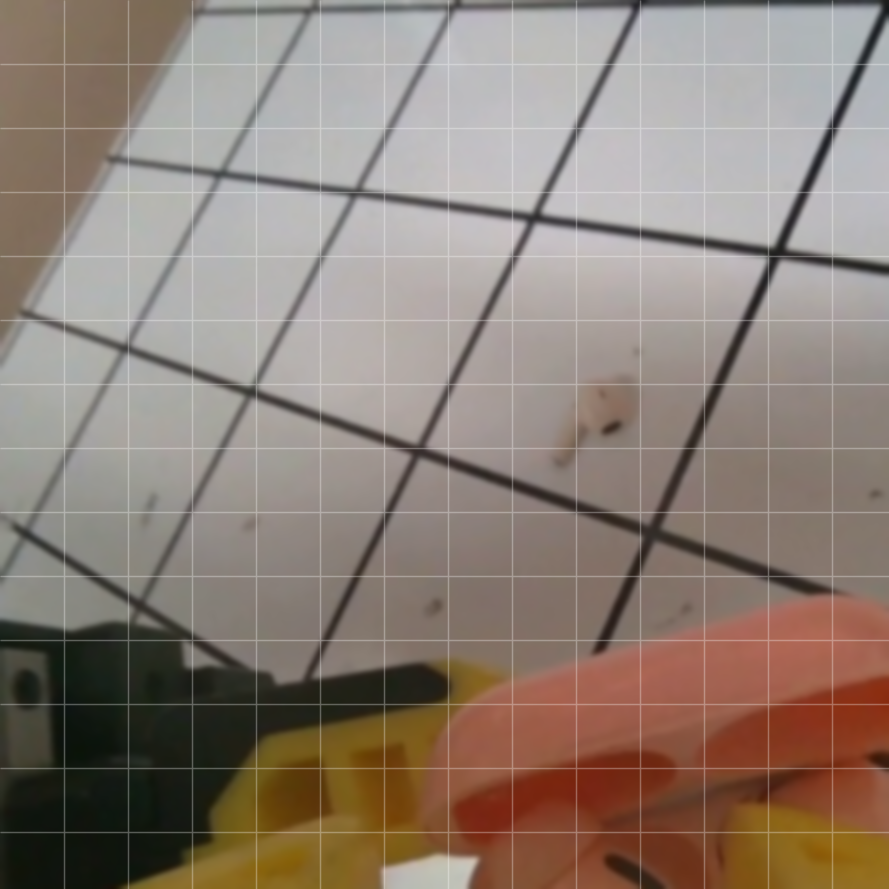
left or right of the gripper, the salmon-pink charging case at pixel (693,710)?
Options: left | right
right

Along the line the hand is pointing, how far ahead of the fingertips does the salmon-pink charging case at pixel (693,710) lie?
0.7 centimeters

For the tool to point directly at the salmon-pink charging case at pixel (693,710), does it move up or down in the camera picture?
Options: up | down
up

